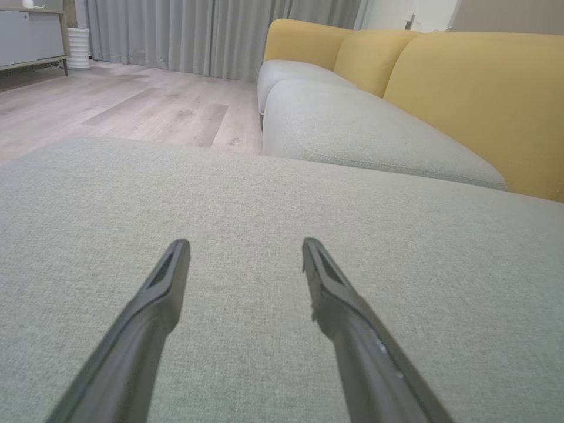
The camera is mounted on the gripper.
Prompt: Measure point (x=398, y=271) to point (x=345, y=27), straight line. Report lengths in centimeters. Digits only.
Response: 381.6

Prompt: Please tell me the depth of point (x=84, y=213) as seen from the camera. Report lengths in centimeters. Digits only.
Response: 25.4

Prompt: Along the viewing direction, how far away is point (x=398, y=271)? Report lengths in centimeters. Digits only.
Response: 26.8

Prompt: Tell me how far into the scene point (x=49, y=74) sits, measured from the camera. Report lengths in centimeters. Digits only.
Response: 227.7

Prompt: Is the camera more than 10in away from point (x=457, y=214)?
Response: Yes

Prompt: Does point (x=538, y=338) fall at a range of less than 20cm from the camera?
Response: No

